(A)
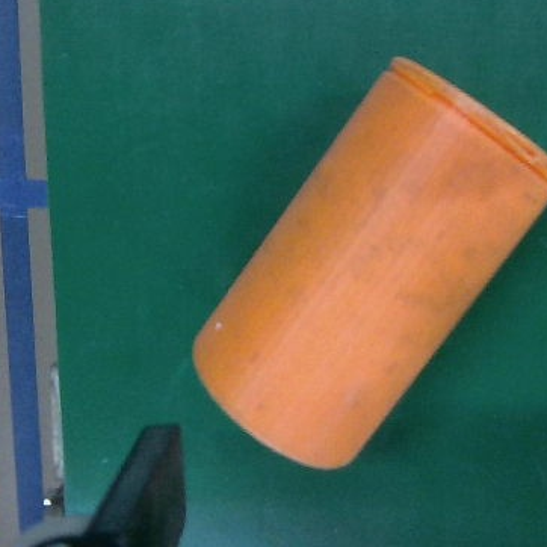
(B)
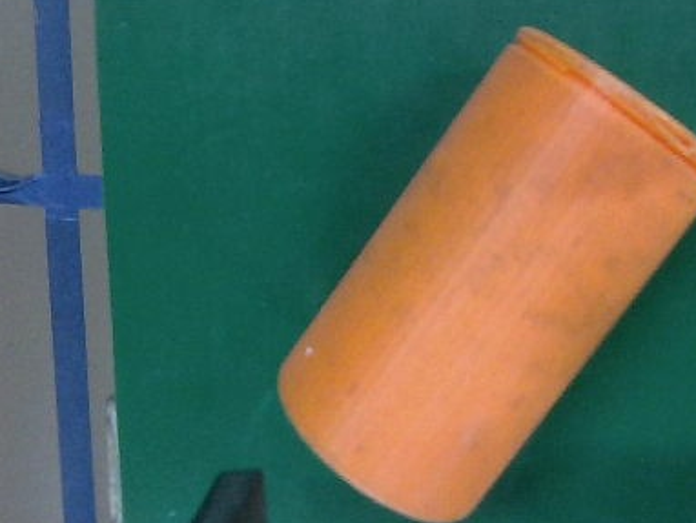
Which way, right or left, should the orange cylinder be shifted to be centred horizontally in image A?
Left.

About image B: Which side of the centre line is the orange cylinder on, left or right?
Right.

